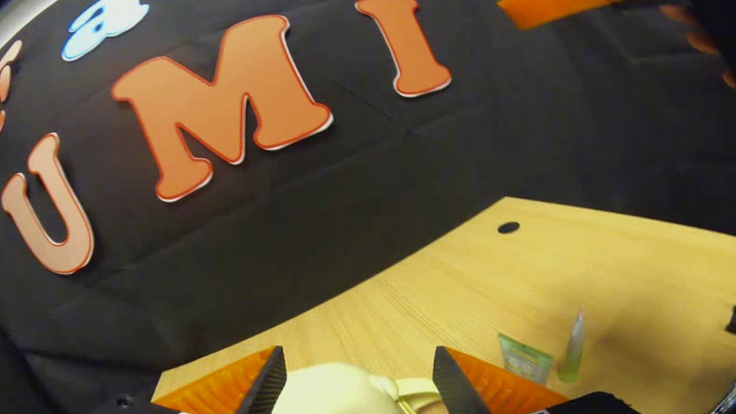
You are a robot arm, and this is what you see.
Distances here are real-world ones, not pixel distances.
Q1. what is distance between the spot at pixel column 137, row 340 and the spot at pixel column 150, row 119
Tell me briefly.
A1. That's roughly 61.2 cm.

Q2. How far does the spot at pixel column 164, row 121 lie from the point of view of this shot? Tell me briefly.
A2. I'd estimate 44.3 cm.

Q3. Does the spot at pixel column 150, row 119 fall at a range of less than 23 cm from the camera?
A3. no

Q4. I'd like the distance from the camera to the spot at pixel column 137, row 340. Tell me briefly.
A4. Somewhere near 51.7 cm.

